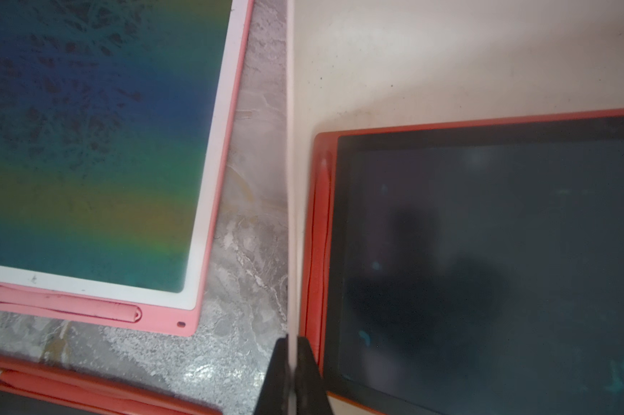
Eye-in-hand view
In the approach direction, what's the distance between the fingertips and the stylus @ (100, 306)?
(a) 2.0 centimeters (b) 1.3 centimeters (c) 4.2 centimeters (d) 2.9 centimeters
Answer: (c) 4.2 centimeters
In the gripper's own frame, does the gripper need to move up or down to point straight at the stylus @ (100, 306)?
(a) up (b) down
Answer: (b) down
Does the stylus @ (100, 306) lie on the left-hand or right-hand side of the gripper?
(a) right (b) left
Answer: (b) left
